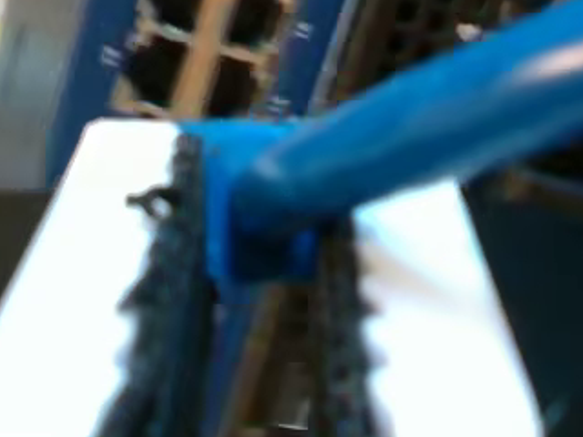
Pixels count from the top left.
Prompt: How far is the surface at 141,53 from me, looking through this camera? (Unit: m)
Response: 0.193

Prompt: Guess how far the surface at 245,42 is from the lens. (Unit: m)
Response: 0.196

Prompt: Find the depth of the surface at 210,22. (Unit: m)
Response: 0.193

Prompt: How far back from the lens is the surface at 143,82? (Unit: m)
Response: 0.196

